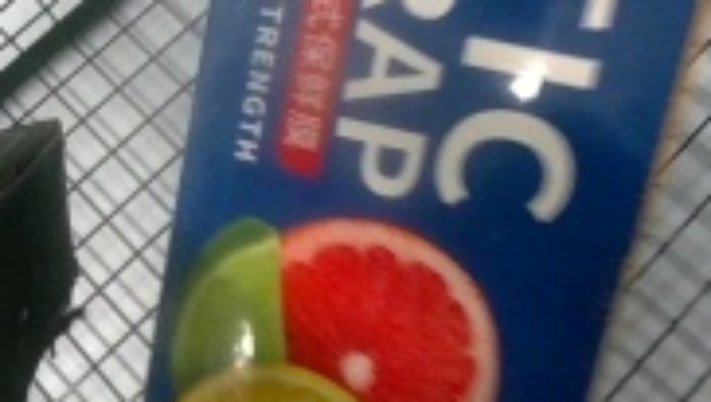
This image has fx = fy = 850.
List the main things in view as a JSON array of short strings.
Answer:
["blue box with fruit pictures", "surface with a grid of dark lines", "dark object at the left edge"]
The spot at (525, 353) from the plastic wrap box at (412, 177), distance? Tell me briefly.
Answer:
That's roughly 2.3 centimeters.
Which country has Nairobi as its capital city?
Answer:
Kenya
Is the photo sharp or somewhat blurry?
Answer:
Somewhat blurry
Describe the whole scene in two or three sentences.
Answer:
A blue box with large white lettering and pictures of cut citrus fruit lies at an angle across the view. Beneath it is a pale surface with a grid of dark lines. A dark object sticks in from the left edge.
